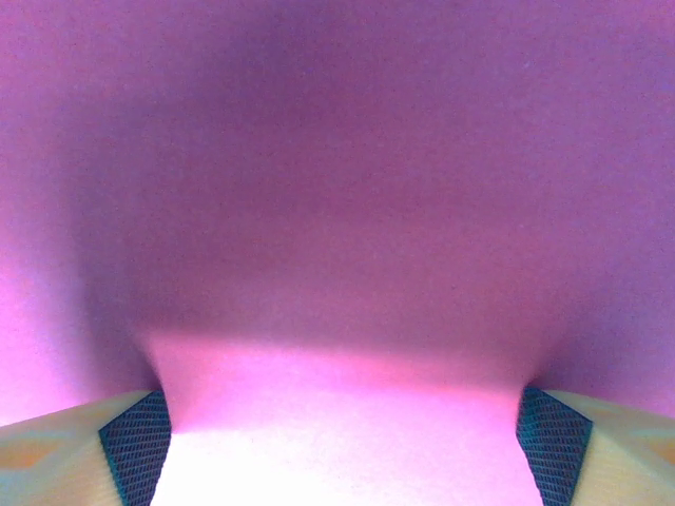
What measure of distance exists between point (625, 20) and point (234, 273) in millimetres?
78

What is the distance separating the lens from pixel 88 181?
7.3cm

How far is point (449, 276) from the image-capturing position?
80 mm

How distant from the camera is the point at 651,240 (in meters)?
0.08

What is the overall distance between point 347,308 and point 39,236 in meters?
0.06

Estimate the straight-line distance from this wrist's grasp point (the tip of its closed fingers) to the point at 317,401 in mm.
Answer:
7

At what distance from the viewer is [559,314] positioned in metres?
0.08

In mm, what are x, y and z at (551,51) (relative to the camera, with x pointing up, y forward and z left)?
(33, 65, -34)

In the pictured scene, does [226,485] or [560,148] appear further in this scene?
[226,485]

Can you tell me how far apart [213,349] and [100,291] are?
0.99 inches

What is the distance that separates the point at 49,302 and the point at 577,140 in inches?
4.10

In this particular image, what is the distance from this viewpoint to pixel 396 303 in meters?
0.08

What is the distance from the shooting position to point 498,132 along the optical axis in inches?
2.74

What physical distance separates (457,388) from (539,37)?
0.07 m

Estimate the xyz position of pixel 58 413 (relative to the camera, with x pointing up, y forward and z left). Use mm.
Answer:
(-29, 76, 53)

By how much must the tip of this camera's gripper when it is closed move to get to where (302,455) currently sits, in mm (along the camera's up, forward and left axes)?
(-12, 4, 10)

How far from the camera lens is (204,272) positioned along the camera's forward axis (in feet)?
0.26

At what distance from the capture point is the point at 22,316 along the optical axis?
0.275ft

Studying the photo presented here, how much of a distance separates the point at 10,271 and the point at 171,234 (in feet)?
0.11

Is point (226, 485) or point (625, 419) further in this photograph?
point (226, 485)

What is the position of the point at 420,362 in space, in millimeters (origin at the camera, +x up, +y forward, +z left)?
(-22, 87, -17)

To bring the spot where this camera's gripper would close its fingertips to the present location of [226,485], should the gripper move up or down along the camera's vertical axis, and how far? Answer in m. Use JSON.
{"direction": "down", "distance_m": 0.022}

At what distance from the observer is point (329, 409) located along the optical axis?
3.62 inches

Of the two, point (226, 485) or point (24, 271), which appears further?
point (226, 485)

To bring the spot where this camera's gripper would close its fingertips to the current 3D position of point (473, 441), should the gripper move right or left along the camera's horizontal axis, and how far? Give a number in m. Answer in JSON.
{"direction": "right", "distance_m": 0.030}
